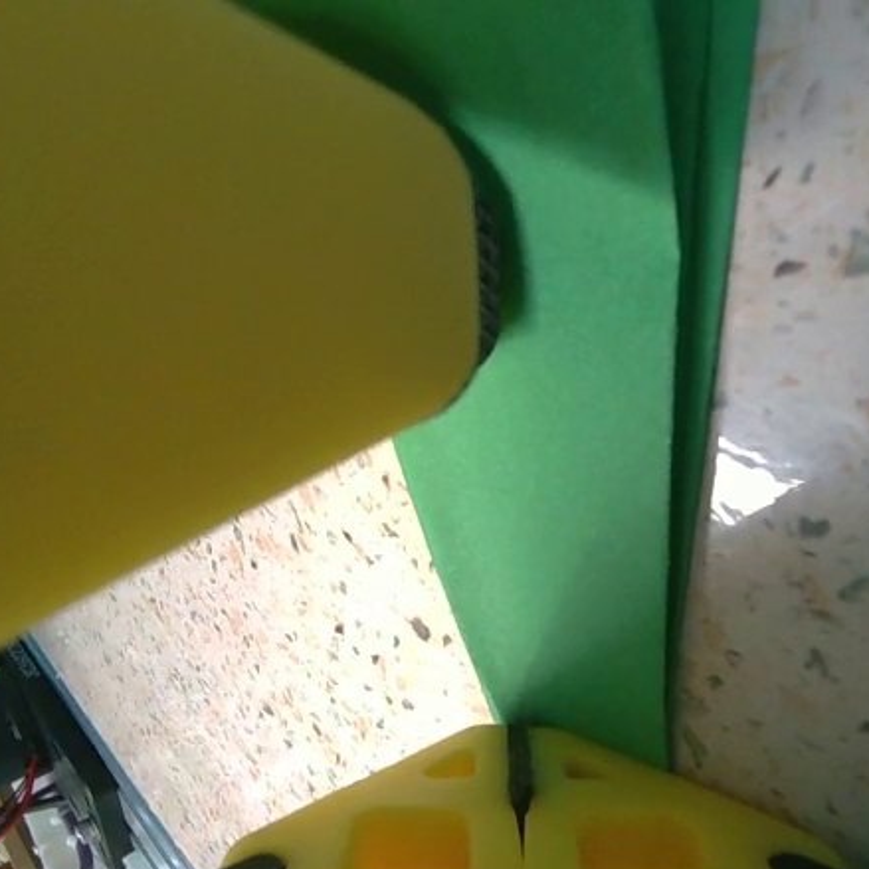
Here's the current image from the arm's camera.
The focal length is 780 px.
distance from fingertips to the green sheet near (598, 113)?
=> About 72 millimeters
